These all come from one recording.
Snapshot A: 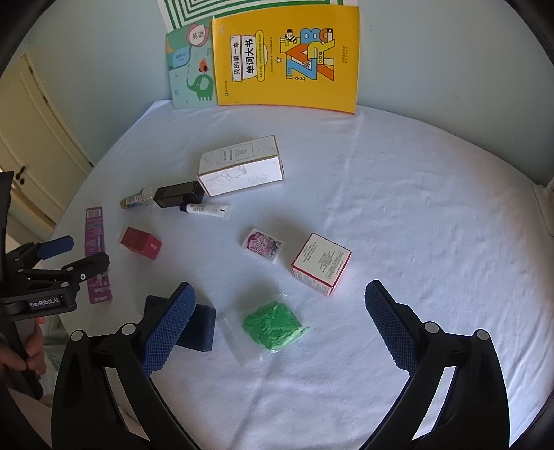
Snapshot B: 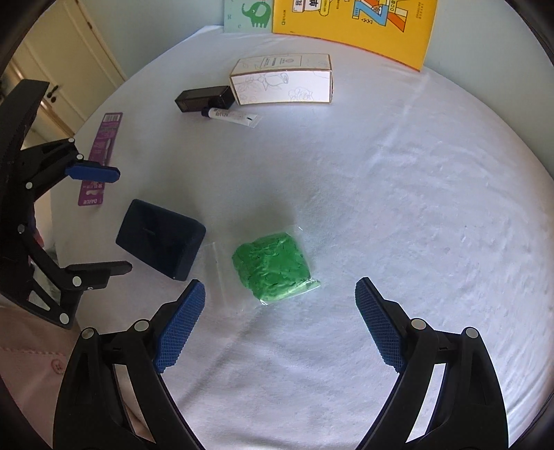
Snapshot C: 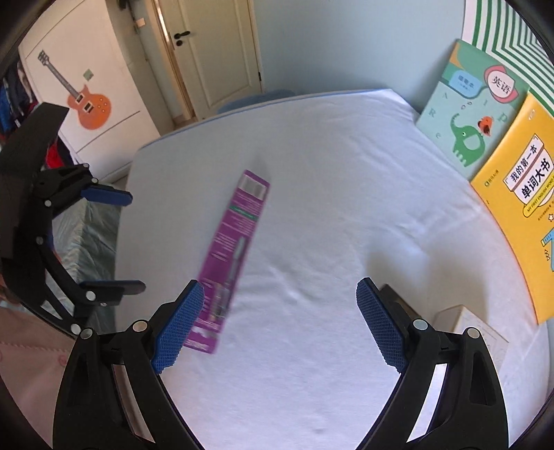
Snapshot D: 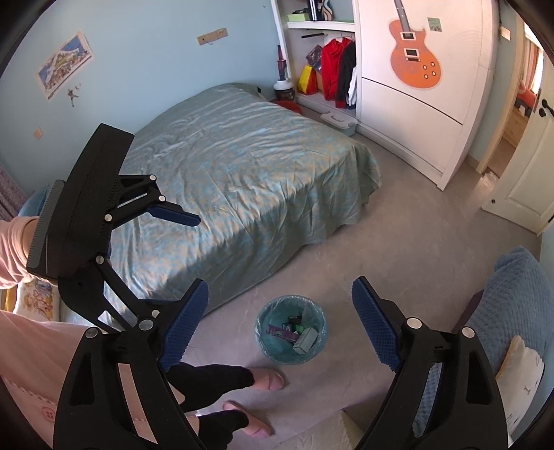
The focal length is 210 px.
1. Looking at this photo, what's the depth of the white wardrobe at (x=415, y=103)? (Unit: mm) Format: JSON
{"result_mm": 936}
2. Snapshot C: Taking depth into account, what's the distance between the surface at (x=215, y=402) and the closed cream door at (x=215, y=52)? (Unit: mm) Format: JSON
{"result_mm": 1995}
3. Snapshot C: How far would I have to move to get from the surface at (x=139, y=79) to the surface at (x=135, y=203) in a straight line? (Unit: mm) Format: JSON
{"result_mm": 1510}
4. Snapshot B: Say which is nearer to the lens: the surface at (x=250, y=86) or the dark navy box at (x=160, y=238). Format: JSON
{"result": "dark navy box at (x=160, y=238)"}
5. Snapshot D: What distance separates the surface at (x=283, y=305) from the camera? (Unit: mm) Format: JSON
{"result_mm": 728}
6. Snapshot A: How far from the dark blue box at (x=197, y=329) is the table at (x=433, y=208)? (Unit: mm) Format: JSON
{"result_mm": 331}
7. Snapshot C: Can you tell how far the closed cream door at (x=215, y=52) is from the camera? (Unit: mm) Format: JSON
{"result_mm": 1241}
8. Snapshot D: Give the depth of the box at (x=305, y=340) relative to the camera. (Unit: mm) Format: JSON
{"result_mm": 748}
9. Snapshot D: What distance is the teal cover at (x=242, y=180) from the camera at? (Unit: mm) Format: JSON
{"result_mm": 763}
